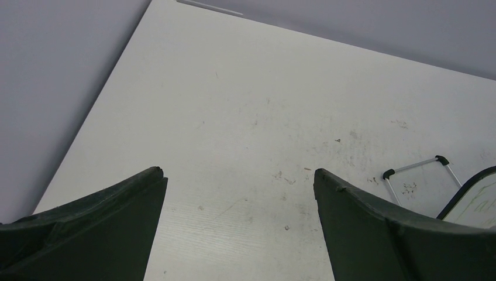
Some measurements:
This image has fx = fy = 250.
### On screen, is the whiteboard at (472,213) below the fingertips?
yes

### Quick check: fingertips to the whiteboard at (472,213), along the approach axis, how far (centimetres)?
about 4.6 centimetres

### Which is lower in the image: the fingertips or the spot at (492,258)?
the spot at (492,258)

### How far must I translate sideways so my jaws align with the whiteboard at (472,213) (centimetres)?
27.5 centimetres right

